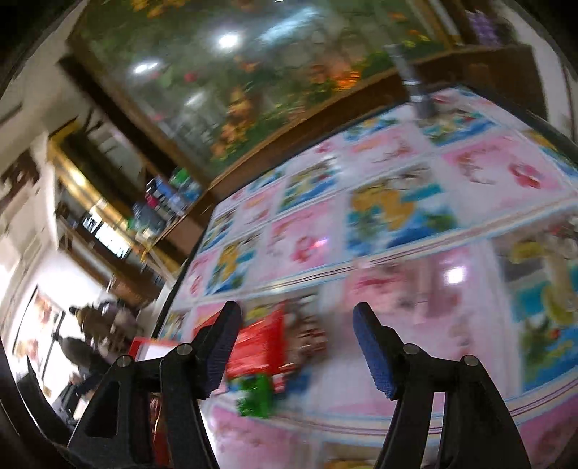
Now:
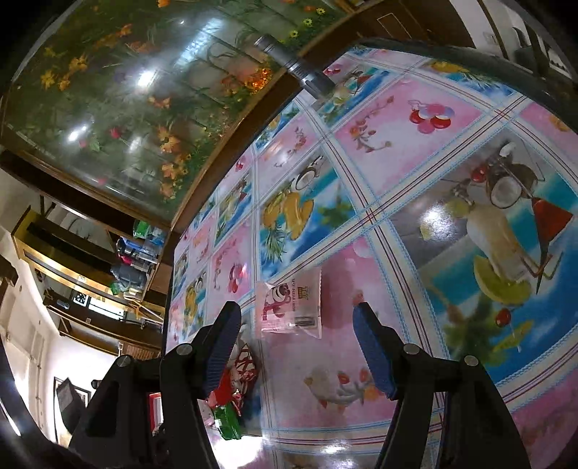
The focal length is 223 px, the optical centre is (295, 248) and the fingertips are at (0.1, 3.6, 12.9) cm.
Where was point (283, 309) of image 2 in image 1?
[387, 287]
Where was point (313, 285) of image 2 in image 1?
[415, 274]
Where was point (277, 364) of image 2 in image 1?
[349, 342]
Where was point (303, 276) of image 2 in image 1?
[402, 264]
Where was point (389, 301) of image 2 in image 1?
[482, 303]
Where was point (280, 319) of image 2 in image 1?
[379, 296]
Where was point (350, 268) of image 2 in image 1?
[451, 268]
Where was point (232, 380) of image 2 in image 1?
[287, 351]
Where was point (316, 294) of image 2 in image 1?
[417, 282]
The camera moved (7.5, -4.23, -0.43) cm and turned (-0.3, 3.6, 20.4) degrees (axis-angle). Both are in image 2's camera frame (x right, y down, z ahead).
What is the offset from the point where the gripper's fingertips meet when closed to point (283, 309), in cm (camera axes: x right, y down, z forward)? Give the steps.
In image 1: (387, 287)
Lens distortion: too large to triangulate
Depth ~ 16.4 cm
Right of the camera = (x - centre x) * depth / focal length = (283 - 295) * 16.4 / 223 = -0.9 cm
Down from the camera = (y - centre y) * depth / focal length = (309 - 248) * 16.4 / 223 = 4.5 cm
Offset = (right, down, depth) - fingertips = (-0.9, 4.5, 16.4) - (0.1, 3.6, 12.9) = (-1.0, 0.9, 3.5) cm
Would the fingertips close on that exact spot? no
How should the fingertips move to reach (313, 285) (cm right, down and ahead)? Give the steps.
In image 1: (415, 274)
Lens distortion: too large to triangulate
Depth ~ 16.2 cm
Right of the camera = (x - centre x) * depth / focal length = (313 - 295) * 16.2 / 223 = 1.3 cm
Down from the camera = (y - centre y) * depth / focal length = (285 - 248) * 16.2 / 223 = 2.7 cm
Offset = (right, down, depth) - fingertips = (1.3, 2.7, 16.2) - (0.1, 3.6, 12.9) = (1.2, -0.9, 3.3) cm
Would the fingertips close on that exact spot? no
